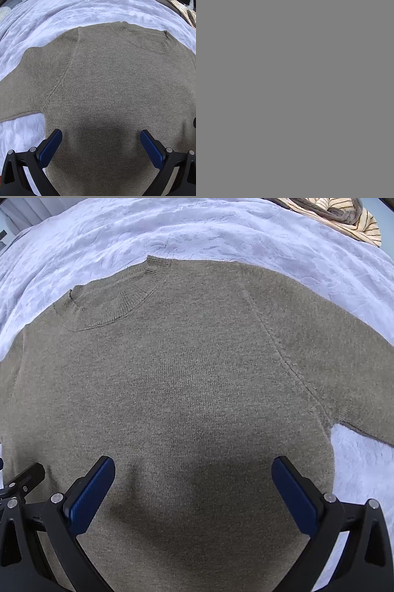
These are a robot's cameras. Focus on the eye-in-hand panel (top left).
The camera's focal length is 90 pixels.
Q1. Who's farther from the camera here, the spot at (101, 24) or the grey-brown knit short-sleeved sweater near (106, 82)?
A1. spot at (101, 24)

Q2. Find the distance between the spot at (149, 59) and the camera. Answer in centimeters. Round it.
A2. 28

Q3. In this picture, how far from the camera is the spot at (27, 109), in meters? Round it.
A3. 0.27

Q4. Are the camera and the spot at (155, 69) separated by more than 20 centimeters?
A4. yes

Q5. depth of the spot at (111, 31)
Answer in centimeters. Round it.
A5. 32

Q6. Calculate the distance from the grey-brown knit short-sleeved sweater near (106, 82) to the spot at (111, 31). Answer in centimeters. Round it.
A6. 24

